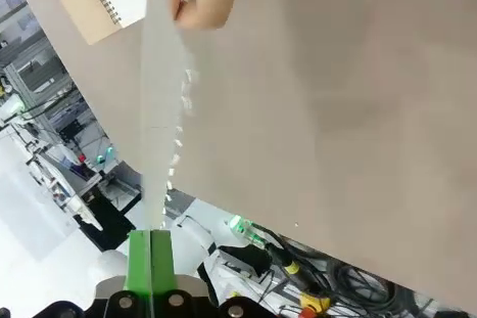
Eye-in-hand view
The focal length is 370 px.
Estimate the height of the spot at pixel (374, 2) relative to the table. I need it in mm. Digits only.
0

